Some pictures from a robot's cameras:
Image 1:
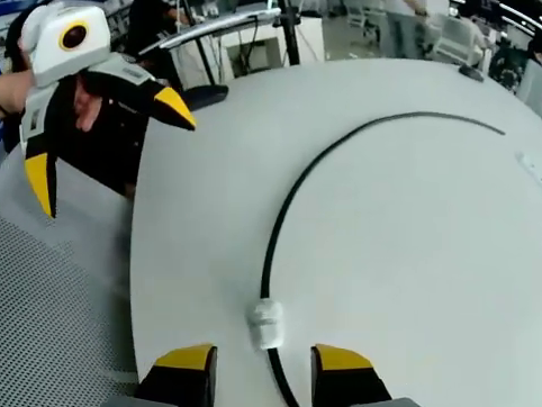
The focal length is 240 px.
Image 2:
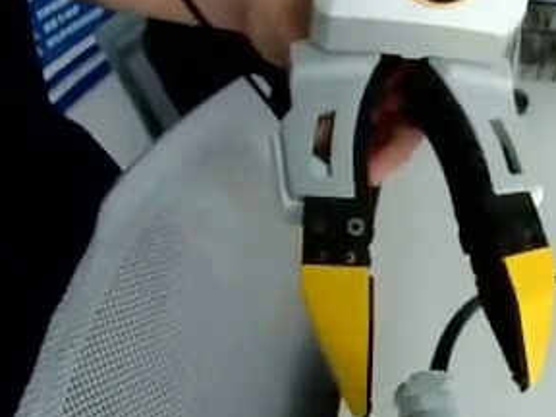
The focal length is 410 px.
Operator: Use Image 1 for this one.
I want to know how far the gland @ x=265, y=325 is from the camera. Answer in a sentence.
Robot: That's 6 inches.
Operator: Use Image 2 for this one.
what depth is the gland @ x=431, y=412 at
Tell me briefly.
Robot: Around 4 inches.
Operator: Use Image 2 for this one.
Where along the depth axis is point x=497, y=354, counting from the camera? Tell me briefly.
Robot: Close to 9 inches.
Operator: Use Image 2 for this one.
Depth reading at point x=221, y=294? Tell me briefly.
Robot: Depth: 11 inches.
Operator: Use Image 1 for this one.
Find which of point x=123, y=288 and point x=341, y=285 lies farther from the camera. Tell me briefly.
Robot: Point x=123, y=288.
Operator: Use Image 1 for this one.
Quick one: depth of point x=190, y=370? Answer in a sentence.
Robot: The depth is 3 inches.
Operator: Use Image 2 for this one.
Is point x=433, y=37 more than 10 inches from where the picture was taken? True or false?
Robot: False
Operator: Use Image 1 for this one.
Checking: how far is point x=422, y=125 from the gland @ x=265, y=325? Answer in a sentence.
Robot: They're about 13 inches apart.
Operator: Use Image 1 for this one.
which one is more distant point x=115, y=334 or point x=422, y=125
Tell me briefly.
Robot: Probably point x=422, y=125.
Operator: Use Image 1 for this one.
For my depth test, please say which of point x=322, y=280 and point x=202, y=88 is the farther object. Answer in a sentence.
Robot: That's point x=202, y=88.
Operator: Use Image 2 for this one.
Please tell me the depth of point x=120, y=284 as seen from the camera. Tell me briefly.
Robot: 9 inches from the camera.
